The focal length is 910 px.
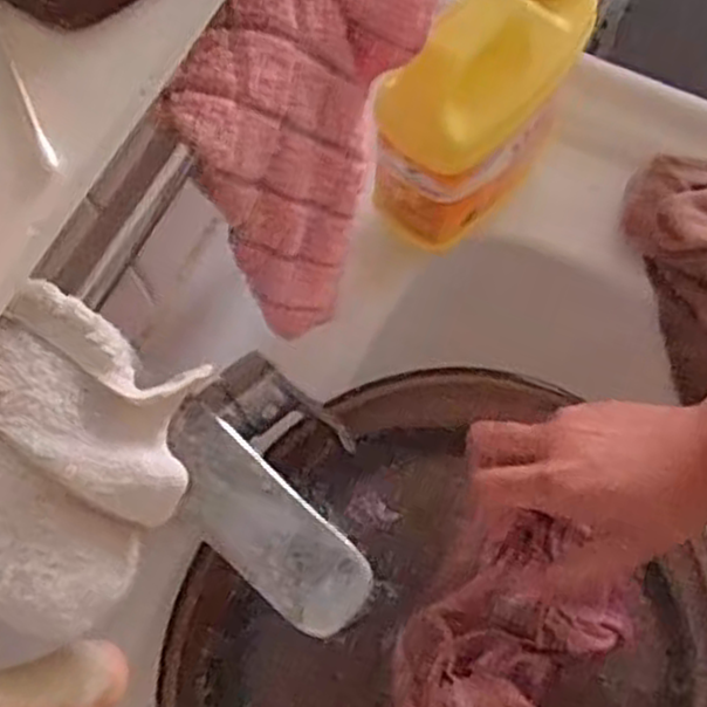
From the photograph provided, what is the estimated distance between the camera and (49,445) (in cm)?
29.8

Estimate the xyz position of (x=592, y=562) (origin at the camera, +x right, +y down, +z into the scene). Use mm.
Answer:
(132, 115, 510)

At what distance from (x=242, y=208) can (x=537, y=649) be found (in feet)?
1.049

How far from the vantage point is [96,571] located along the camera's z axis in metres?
0.346

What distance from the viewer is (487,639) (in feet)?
1.788

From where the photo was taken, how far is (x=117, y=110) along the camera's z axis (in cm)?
25.6

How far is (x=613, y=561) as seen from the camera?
0.505 m

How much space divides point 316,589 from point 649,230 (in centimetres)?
37.2

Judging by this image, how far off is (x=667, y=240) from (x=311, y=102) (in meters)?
0.324

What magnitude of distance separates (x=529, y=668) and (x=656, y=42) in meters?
0.978

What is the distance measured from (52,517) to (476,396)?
0.324 meters

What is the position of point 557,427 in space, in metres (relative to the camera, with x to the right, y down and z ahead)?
(0.109, 0.039, 0.488)

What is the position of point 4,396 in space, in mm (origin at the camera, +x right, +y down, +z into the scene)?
(-110, 13, 286)

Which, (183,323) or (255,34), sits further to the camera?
(183,323)

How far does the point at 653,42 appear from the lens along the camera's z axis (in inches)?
48.53

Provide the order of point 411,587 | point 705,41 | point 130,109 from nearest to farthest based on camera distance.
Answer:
point 130,109, point 411,587, point 705,41

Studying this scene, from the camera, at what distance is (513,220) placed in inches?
26.39

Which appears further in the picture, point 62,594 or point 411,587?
point 411,587

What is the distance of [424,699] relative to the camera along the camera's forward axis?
0.518 metres

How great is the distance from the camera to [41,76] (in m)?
0.256

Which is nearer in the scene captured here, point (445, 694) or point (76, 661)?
point (76, 661)

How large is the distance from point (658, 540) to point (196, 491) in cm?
25.7

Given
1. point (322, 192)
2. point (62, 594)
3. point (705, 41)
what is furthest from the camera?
point (705, 41)
